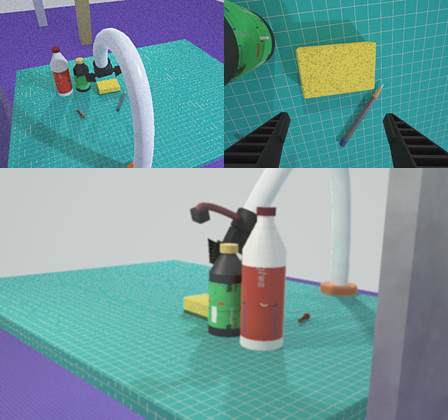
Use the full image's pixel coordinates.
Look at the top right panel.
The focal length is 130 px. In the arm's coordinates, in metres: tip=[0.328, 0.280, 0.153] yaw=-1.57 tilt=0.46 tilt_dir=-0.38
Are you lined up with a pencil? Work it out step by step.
Pencil: pixel (360, 117)
Going straight down, the gripper lands at: (328, 91)
Error right in the image ≈ 0.055 m
Error up in the image ≈ -0.059 m
Image right, in the arm's axes = (cos(yaw), sin(yaw)) = (cos(-1.57), sin(-1.57)) = (0.001, -1.000)
Image up, in the arm's axes = (-sin(yaw), cos(yaw)) = (1.000, 0.001)
Move = error right × image right + error up × image up = 0.055 × (0.001, -1.000) + (-0.059) × (1.000, 0.001) = (-0.059, -0.055) m
Goal = tip + move = (0.328, 0.280) + (-0.059, -0.055) = (0.269, 0.225) m
Length of the move = √((-0.059)² + (-0.055)²) = 0.081 m
Lined up (within 0.02 m)? 0.081 ≥ 0.02, so no
